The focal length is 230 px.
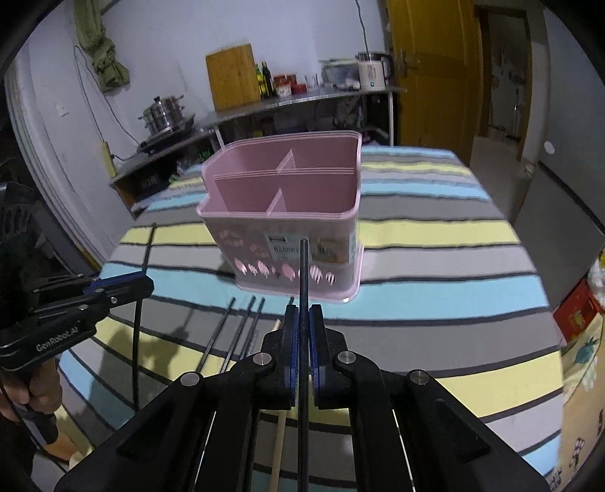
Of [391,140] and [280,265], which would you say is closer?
[280,265]

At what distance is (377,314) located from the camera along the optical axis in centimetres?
21.4

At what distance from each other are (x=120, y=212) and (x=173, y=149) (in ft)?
1.801

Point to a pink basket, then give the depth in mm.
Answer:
[242,246], 215 mm

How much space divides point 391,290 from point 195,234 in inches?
12.04

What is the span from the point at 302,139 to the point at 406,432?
238mm

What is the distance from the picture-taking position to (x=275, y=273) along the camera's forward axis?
235mm

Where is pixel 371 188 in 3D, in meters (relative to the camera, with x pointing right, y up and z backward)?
(0.113, 0.106, -0.356)

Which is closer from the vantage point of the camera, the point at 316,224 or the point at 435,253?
the point at 316,224

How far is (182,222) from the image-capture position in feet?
1.281

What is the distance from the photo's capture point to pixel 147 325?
25.0 cm

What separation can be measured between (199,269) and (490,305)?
0.362m

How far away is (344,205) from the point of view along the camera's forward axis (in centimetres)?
19.6

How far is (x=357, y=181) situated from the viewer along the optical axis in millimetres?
172

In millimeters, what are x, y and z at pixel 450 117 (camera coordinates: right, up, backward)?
(1122, 1023, -1255)

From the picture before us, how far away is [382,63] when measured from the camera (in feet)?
2.975

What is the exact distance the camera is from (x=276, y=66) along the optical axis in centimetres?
116.6
